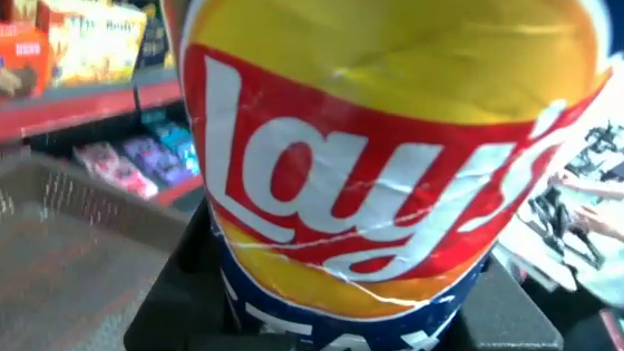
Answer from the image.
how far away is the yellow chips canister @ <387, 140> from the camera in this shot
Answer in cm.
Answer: I'd estimate 4.8cm.
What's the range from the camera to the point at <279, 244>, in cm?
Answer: Estimated at 6.0cm.
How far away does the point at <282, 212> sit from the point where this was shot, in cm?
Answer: Close to 5.7cm.
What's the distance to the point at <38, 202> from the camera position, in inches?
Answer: The point at <38, 202> sits about 21.8in away.
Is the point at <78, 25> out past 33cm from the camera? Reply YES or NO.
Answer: YES
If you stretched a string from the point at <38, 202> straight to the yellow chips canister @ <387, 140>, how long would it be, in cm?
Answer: Somewhere around 66.9cm.
